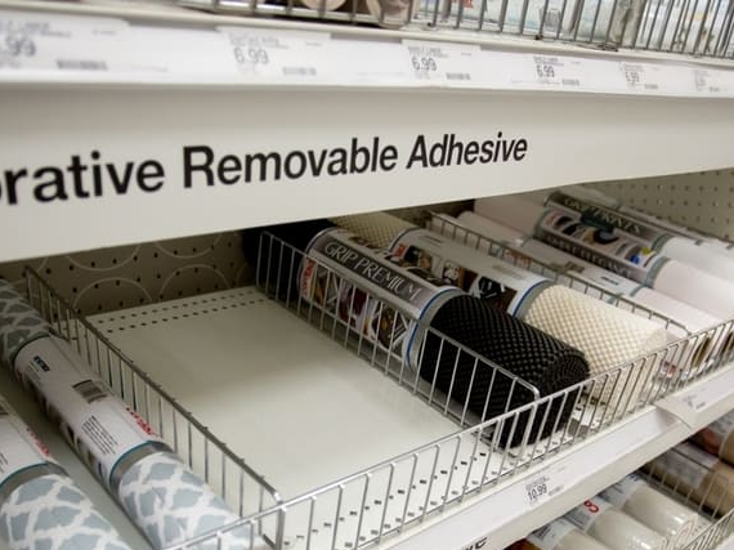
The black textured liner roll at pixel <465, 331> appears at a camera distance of 894 mm.
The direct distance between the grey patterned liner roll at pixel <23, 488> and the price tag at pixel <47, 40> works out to 312 mm.
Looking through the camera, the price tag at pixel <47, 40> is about 474 mm away.
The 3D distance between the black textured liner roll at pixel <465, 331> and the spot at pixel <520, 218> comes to 484 mm.
